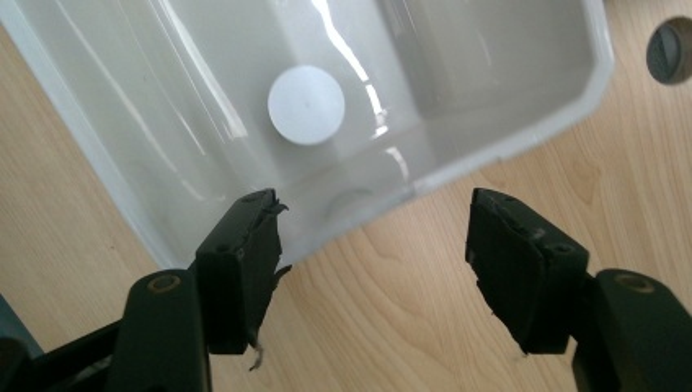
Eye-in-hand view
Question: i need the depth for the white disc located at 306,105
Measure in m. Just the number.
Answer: 0.231

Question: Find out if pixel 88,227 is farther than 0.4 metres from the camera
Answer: no

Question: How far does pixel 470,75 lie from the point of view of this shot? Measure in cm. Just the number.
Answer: 21.7

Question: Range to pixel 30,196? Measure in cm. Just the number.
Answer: 22.7

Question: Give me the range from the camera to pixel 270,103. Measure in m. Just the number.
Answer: 0.227

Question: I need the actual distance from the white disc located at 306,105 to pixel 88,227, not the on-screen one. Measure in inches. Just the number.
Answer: 6.5

